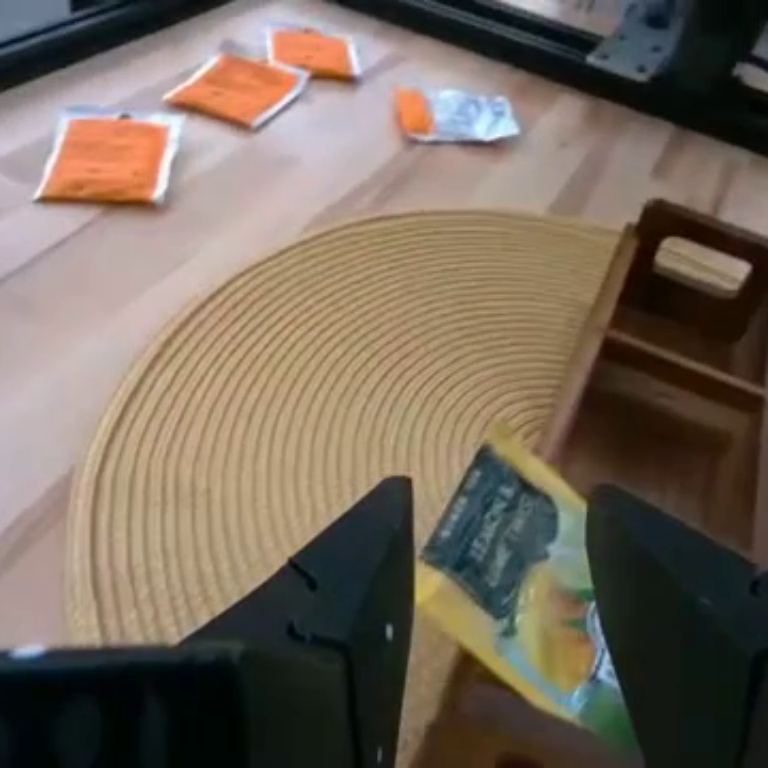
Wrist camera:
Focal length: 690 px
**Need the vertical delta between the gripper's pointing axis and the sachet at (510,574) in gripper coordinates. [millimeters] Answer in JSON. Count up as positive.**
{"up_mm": -47}

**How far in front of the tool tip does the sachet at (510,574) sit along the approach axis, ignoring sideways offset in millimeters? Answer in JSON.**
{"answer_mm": 51}

